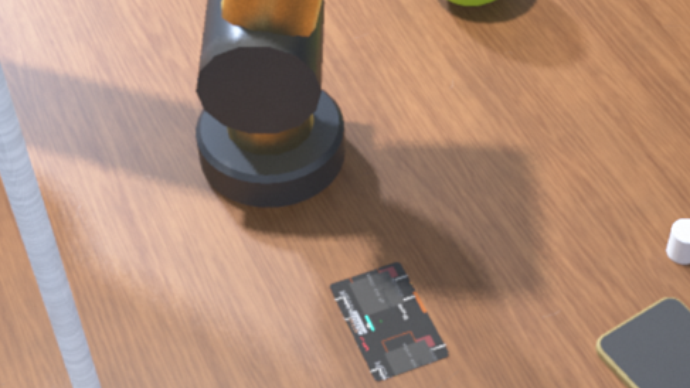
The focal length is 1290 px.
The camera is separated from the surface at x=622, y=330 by 85.5 centimeters.
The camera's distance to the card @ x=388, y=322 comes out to 87.3 centimeters.
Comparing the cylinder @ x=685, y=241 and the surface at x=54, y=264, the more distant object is the cylinder @ x=685, y=241.
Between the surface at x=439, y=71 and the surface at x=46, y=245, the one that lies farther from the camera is the surface at x=439, y=71.
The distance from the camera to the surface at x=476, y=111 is 100.2 centimeters.
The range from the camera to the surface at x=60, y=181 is 96.3 centimeters.
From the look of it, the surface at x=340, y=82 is 102.5 centimeters from the camera.
